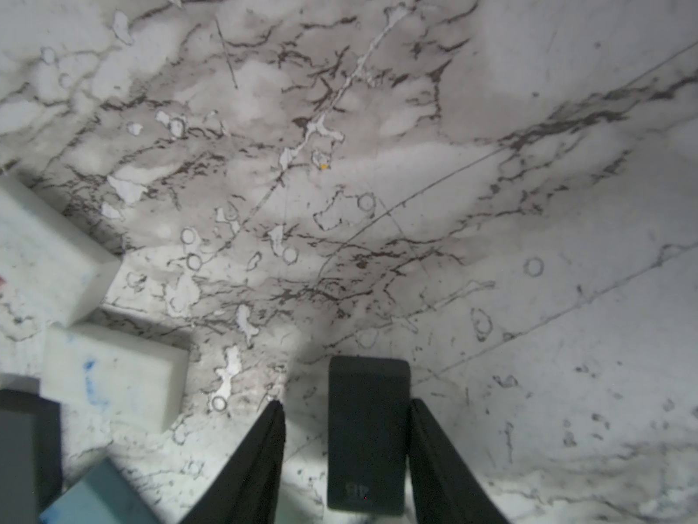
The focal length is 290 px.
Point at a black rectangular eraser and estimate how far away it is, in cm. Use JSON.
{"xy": [367, 383], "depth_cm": 8.8}
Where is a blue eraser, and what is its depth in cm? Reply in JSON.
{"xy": [102, 501], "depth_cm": 10.2}
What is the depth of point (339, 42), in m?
0.087
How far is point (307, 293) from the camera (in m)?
0.097
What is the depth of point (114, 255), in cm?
10.1
